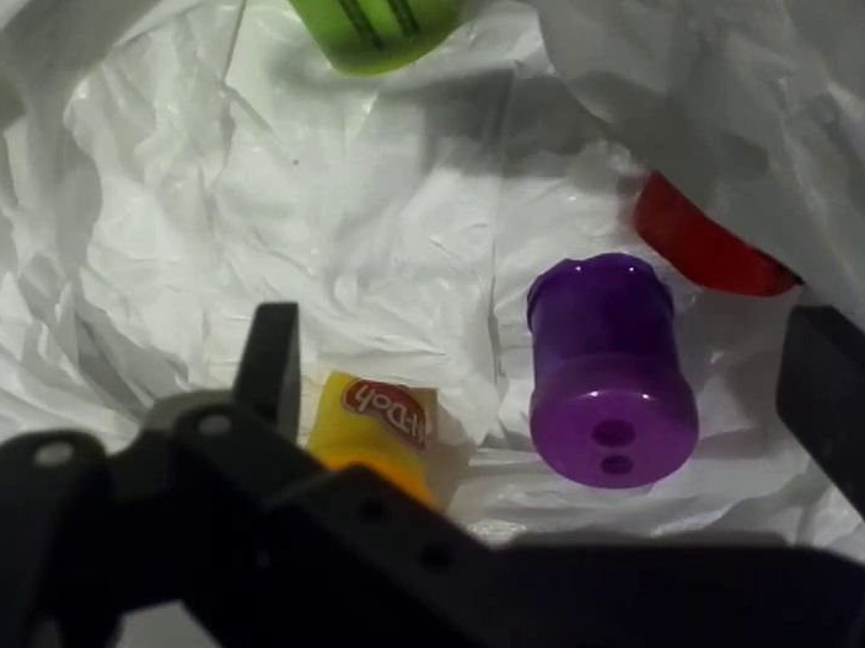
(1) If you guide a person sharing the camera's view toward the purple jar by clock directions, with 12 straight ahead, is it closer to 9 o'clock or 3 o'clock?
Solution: 3 o'clock.
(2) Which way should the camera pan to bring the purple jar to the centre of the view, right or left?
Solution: Right.
